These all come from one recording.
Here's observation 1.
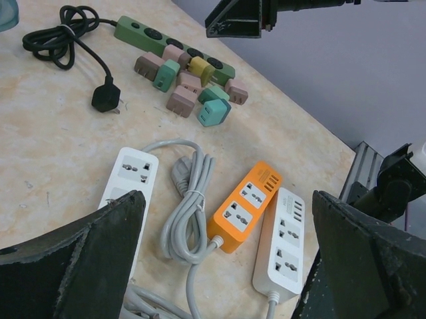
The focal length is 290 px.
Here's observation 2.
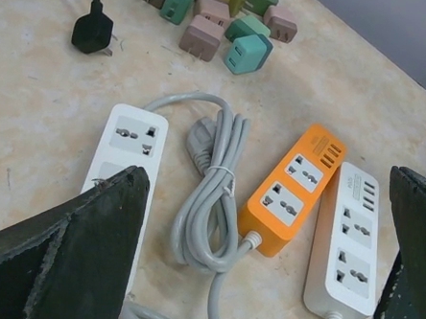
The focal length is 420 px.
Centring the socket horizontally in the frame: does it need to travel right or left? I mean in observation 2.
Left.
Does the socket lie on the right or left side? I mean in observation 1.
Right.
